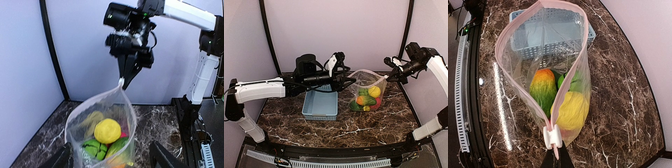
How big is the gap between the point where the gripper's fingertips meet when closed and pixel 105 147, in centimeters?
23.0

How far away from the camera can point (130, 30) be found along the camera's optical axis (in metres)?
0.285

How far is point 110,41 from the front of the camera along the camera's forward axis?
19.8cm

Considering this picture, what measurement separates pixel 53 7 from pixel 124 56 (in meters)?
0.632

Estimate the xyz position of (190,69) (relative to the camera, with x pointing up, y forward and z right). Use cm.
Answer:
(8.0, 55.3, 44.3)

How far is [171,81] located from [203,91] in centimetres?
27.5

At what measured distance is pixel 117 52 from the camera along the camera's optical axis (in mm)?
267

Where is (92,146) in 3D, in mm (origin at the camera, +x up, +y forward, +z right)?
(-159, 279, -41)

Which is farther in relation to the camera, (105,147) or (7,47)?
(7,47)

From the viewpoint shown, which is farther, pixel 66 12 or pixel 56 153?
pixel 66 12

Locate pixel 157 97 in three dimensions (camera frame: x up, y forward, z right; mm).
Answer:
(-77, 684, 291)

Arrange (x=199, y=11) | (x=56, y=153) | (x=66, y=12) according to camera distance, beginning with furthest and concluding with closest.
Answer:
(x=66, y=12)
(x=199, y=11)
(x=56, y=153)

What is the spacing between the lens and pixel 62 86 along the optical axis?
807mm

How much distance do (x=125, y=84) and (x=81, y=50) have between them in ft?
1.596

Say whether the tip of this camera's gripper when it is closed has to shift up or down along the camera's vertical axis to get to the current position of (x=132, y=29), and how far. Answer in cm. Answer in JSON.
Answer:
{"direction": "up", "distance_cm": 19.1}

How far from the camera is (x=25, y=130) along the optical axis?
496mm

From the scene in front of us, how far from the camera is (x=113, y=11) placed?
26.7 cm

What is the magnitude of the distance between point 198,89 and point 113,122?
0.319 m

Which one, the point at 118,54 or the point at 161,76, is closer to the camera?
the point at 118,54

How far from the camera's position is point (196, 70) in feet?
1.149

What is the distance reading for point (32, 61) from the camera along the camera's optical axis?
1.858ft

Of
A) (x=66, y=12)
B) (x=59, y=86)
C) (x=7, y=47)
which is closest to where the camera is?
(x=7, y=47)

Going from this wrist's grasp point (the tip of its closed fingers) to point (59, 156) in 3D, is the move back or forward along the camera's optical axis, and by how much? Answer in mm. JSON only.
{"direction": "back", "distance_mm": 25}

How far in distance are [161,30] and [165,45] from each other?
7.8 centimetres

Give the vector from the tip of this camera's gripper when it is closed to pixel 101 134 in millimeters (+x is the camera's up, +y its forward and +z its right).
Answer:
(-75, 198, -21)

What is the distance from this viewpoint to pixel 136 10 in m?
0.257

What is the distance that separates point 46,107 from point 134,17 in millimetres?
680
